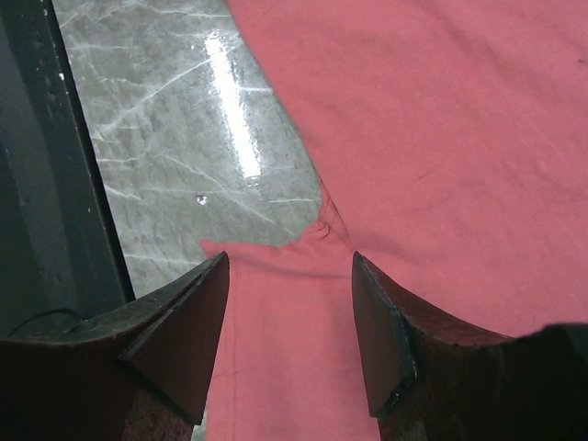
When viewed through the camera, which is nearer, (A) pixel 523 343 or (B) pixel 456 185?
(A) pixel 523 343

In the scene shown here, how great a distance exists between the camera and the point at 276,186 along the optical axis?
0.249 m

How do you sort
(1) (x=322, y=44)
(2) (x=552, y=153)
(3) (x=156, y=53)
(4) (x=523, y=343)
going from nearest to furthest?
1. (4) (x=523, y=343)
2. (2) (x=552, y=153)
3. (1) (x=322, y=44)
4. (3) (x=156, y=53)

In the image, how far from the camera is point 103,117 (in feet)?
0.888

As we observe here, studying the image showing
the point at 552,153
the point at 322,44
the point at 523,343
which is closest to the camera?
the point at 523,343

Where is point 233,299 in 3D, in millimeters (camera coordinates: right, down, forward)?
(-47, 57, 253)

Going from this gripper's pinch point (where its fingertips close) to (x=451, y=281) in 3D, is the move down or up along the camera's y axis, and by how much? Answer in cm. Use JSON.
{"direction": "down", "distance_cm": 2.1}

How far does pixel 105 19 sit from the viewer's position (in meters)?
0.270

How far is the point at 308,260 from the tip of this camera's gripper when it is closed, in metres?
0.095

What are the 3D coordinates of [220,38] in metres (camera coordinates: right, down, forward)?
(-0.057, -0.128, 0.254)

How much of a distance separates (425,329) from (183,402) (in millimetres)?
65

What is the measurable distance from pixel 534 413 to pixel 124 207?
28.1 cm

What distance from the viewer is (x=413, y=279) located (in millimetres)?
232

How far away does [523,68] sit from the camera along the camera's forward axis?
0.715 ft

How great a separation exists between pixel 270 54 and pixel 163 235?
0.149 m

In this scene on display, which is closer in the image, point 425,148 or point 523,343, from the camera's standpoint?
point 523,343

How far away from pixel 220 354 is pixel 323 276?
0.093 meters

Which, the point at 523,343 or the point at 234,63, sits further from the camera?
the point at 234,63

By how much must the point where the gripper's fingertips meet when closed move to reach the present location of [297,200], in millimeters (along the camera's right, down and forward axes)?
(3, -31, 97)

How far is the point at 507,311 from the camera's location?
221 mm

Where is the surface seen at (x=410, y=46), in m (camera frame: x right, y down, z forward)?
(0.070, -0.110, 0.230)

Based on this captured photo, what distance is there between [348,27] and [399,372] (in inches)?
8.94

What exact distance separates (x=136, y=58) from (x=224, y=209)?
13.2 centimetres

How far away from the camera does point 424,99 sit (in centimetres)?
22.9

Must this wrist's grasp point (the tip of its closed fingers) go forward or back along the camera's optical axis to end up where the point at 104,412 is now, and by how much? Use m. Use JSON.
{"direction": "back", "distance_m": 0.087}

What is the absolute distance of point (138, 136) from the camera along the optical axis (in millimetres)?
266

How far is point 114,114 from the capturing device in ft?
0.883
